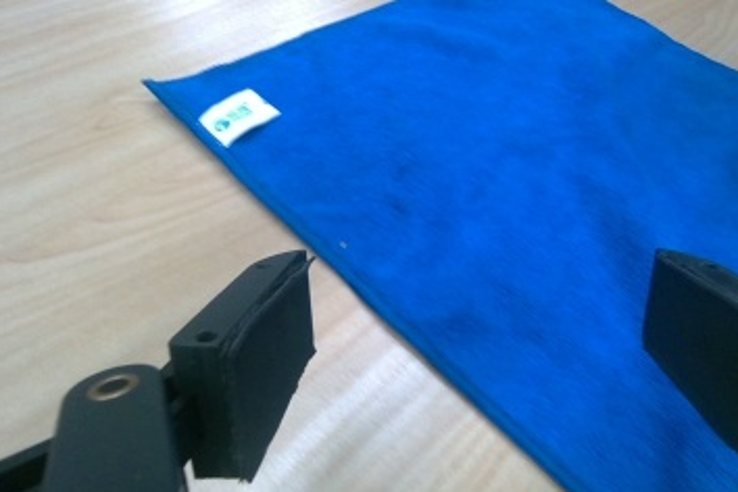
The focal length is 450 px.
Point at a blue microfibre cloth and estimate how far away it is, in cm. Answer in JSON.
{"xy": [507, 142], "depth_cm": 23.6}
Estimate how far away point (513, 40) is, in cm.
29.2
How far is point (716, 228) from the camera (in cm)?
22.3
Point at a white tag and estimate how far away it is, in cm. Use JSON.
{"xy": [242, 111], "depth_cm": 22.2}
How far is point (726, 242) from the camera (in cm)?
21.8
